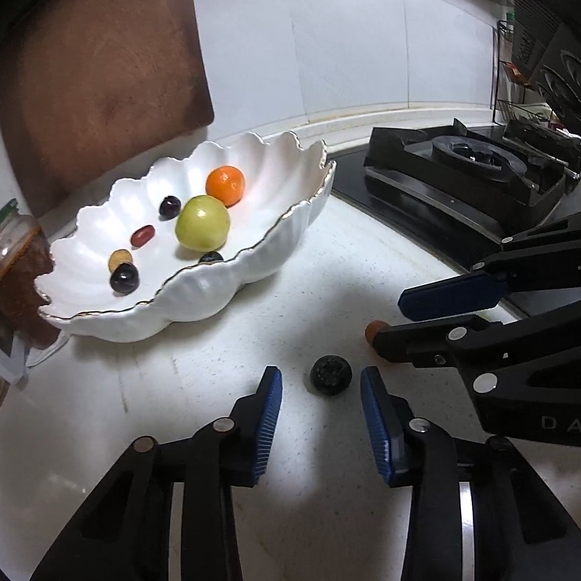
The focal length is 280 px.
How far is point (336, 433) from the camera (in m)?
0.13
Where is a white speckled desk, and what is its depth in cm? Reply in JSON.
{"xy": [217, 371], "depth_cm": 15.9}
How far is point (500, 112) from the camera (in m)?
0.59
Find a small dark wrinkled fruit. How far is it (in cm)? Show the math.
Position in the image: (331, 374)
Endpoints: (309, 375), (352, 375)
Size in pixels = 352 - 309 = 43 px
True size: about 2.2 cm
Distance from the camera = focal length * true size / size in pixels = 280 * 2.2 / 43 = 14.3 cm
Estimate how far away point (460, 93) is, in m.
0.50
